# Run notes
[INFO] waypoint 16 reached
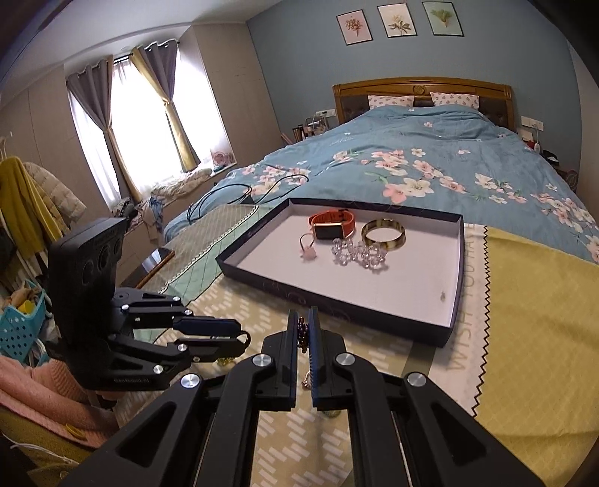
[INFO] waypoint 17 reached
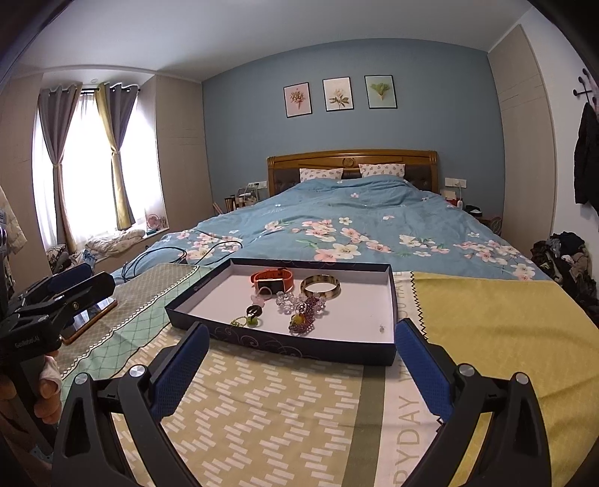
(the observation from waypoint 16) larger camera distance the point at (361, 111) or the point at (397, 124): the point at (361, 111)
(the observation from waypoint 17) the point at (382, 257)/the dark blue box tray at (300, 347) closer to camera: the dark blue box tray at (300, 347)
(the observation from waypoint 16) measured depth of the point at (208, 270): 35 centimetres
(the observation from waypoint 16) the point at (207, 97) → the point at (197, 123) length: 35 centimetres
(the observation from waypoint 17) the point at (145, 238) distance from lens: 201 centimetres
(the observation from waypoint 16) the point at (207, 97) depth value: 192 centimetres
